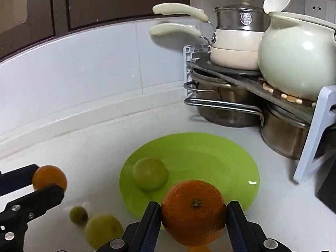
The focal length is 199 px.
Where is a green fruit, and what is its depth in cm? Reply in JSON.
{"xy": [150, 173], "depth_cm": 27.7}
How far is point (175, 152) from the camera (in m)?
0.375
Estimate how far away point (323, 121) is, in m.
0.222
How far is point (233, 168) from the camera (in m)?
0.333
